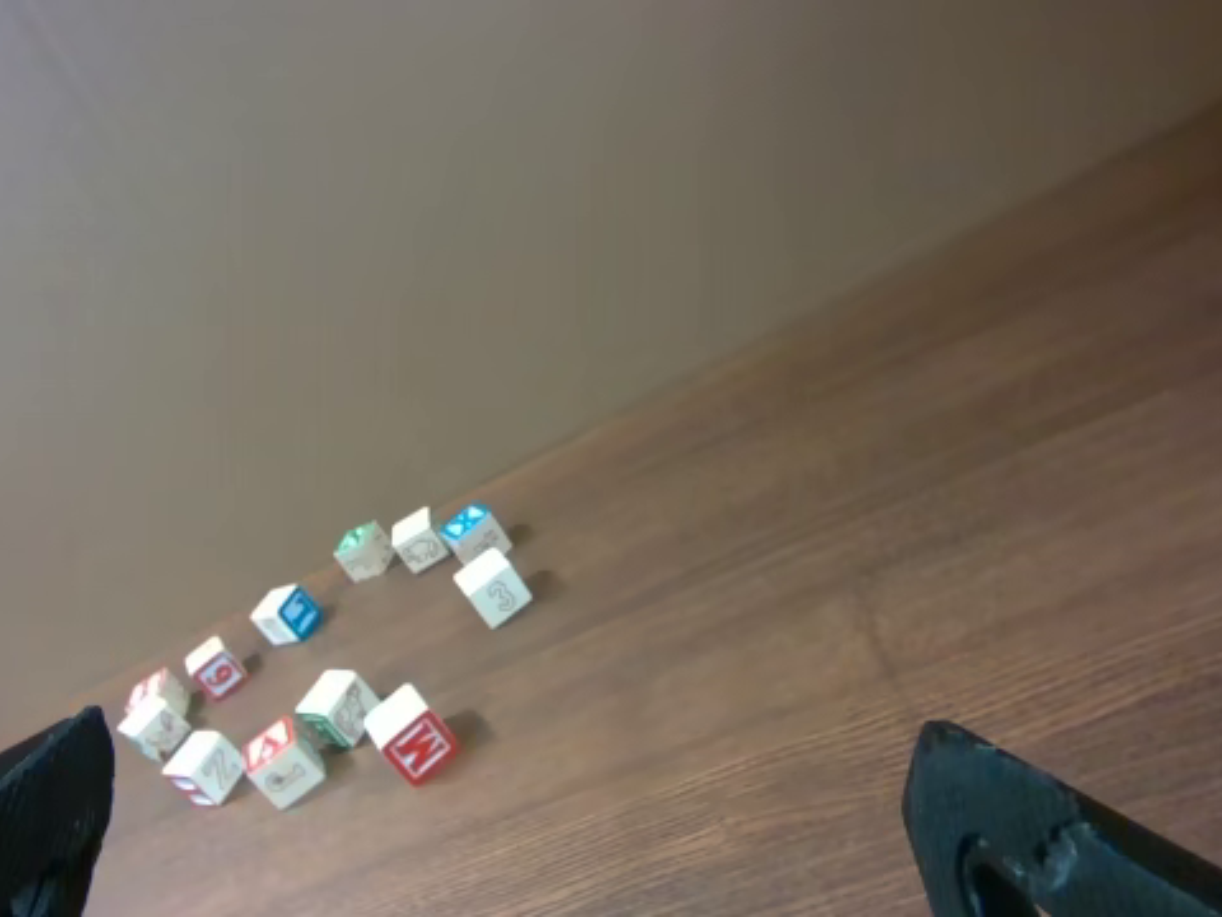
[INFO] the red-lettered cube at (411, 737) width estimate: 1.6 inches
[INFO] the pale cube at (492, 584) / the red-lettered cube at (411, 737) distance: 4.0 inches
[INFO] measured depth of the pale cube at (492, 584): 18.0 inches
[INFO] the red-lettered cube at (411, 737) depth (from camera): 15.2 inches
